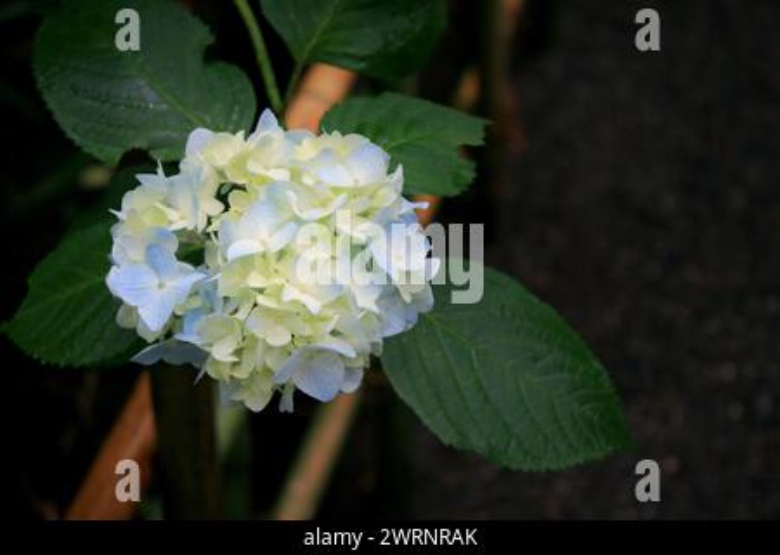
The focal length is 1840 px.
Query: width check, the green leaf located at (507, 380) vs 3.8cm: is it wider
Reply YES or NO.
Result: YES
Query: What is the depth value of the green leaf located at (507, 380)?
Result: approx. 88.6cm
